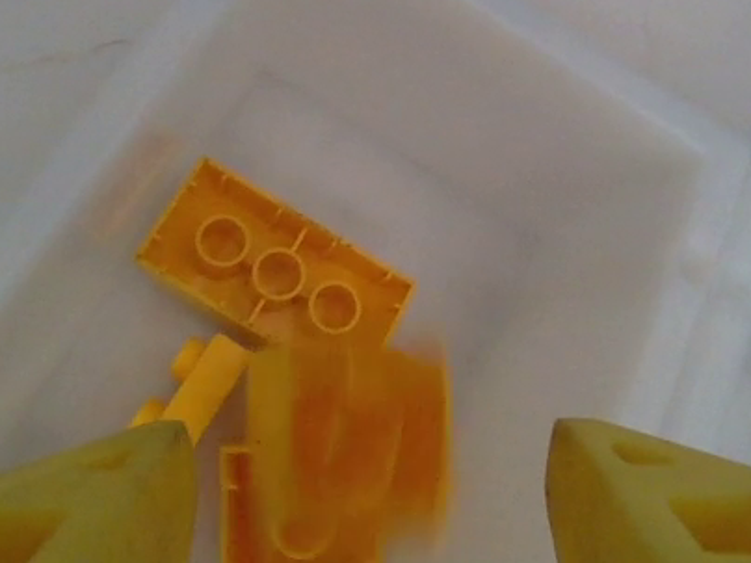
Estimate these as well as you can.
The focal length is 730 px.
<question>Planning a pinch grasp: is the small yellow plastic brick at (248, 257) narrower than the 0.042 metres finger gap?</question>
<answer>yes</answer>
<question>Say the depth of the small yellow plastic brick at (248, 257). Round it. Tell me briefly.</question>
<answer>The small yellow plastic brick at (248, 257) sits about 0.18 metres away.</answer>
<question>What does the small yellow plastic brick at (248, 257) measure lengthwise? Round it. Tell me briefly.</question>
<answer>My estimate is 0.06 metres.</answer>
